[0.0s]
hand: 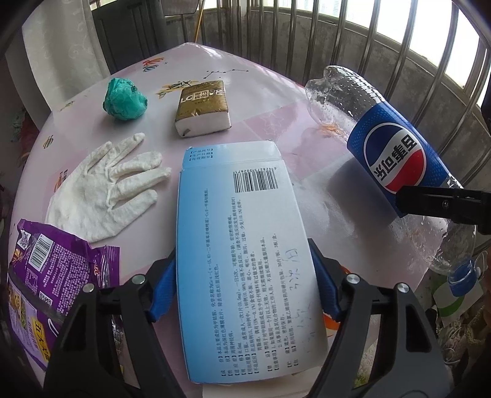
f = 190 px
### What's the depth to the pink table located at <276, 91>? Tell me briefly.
The pink table located at <276, 91> sits about 0.231 m away.

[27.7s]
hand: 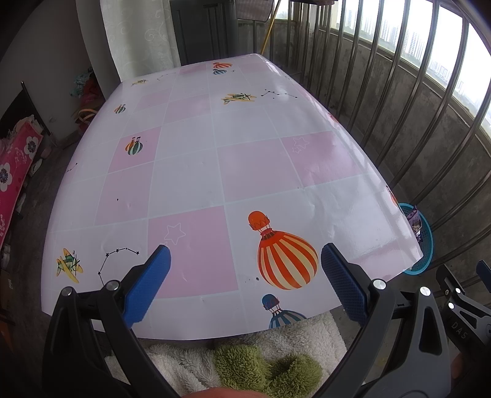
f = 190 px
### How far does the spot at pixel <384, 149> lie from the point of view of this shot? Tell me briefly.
0.718 m or so.

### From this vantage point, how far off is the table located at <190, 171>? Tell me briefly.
I'd estimate 0.246 m.

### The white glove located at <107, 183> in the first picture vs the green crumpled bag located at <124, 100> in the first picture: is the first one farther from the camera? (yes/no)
No

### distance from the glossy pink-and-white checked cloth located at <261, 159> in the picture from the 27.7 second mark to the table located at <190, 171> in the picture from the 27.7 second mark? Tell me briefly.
About 0.097 m apart.

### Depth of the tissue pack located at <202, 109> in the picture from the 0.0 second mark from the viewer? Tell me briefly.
That's 0.165 m.

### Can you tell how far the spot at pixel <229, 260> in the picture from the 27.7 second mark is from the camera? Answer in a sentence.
The spot at pixel <229, 260> in the picture from the 27.7 second mark sits about 0.179 m away.

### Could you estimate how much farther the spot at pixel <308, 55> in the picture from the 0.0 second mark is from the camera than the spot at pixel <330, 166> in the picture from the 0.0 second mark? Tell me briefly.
Close to 0.580 m.

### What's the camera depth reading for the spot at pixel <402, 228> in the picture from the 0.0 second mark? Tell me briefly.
Maybe 0.125 m.

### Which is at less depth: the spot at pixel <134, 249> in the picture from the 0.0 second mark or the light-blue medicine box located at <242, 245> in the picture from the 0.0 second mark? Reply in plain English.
Going with the light-blue medicine box located at <242, 245> in the picture from the 0.0 second mark.

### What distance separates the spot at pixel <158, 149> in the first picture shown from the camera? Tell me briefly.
It's roughly 0.177 m from the lens.

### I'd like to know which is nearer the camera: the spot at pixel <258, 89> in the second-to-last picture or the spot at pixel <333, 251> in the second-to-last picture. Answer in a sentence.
The spot at pixel <333, 251> in the second-to-last picture is in front.

